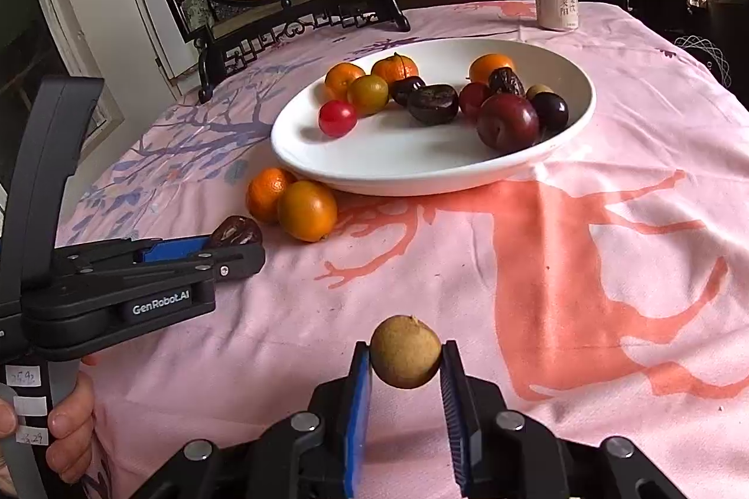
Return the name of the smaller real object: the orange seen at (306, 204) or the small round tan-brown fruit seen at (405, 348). The small round tan-brown fruit.
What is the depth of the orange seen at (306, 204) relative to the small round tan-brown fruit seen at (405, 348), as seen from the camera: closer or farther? Farther.
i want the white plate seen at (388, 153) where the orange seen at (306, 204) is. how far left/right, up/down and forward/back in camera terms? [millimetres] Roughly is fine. 44 mm left, 45 mm down, 55 mm back.
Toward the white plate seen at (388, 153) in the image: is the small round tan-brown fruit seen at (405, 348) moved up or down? Up.
